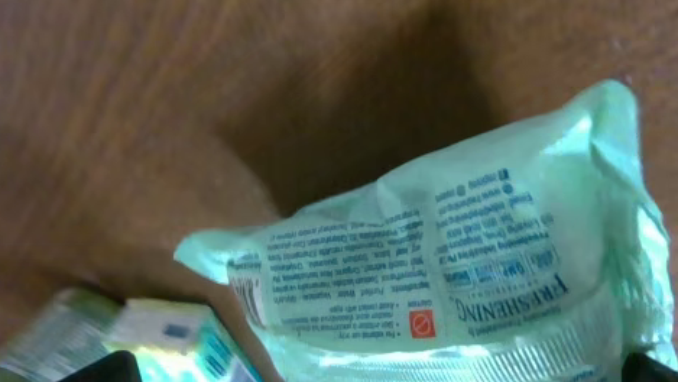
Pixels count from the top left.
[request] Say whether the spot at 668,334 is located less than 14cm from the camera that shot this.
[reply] yes
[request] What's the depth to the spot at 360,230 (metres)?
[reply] Roughly 0.100m.
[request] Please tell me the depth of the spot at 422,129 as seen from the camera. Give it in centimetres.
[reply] It's roughly 11.4cm from the lens.
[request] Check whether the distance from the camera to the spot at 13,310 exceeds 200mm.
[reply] yes
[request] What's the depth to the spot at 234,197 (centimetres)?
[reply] Somewhere near 16.0cm.
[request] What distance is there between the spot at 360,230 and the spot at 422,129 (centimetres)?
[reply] Just about 3.2cm.
